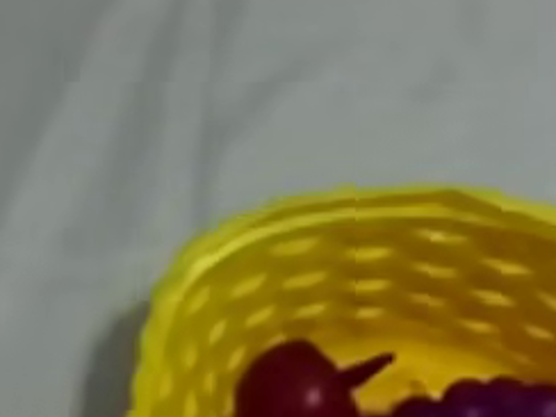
1. Tell me which of the surface at x=429, y=64 and the surface at x=379, y=379 sits nearer to the lens.
the surface at x=379, y=379
2. the depth at the surface at x=94, y=124, in inches? Round it. Say it as you would aloud.
seventeen inches
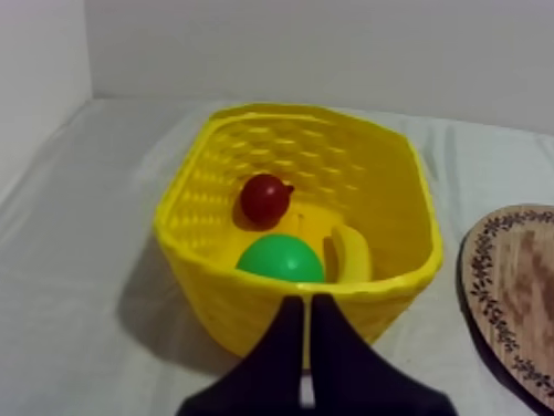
3. Tell me which of the surface at x=396, y=146 and the surface at x=469, y=120 sits nearer to the lens.
the surface at x=396, y=146
4. the depth at the surface at x=167, y=42, in inches? Round it. Say it as you would aloud.
twenty-four inches
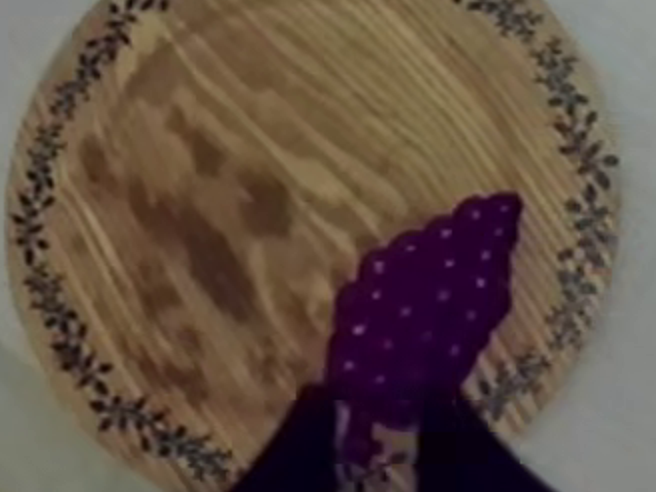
5. the depth at the surface at x=603, y=341, in inches? Round it. Say it as you would aloud.
fourteen inches
